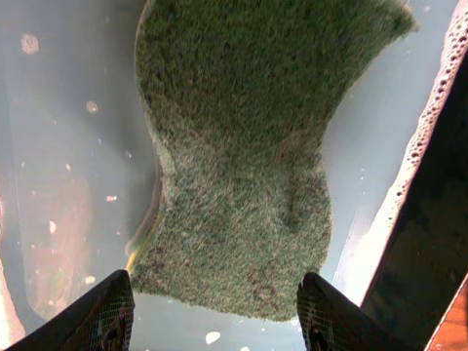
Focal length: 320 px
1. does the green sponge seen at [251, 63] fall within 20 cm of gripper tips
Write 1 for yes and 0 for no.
1
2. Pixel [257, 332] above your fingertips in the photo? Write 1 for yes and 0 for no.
0
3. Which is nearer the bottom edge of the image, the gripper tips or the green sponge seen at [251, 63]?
the gripper tips
